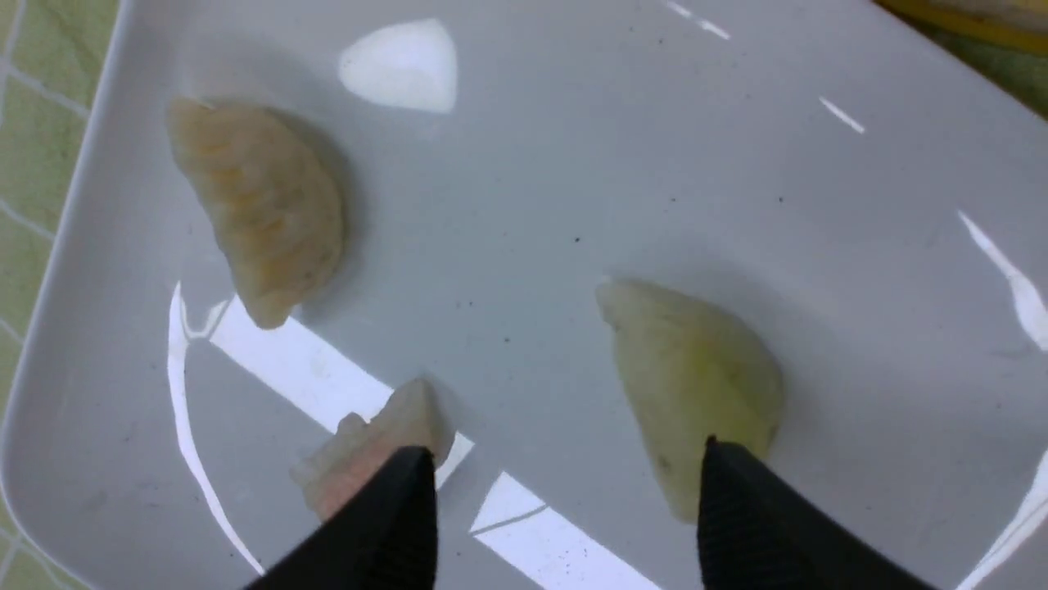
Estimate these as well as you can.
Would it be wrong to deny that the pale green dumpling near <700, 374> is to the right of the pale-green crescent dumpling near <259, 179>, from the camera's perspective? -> yes
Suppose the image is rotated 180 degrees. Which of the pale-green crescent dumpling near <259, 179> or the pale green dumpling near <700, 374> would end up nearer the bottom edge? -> the pale-green crescent dumpling
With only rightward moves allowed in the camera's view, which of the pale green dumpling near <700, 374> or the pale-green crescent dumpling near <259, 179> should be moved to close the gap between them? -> the pale-green crescent dumpling
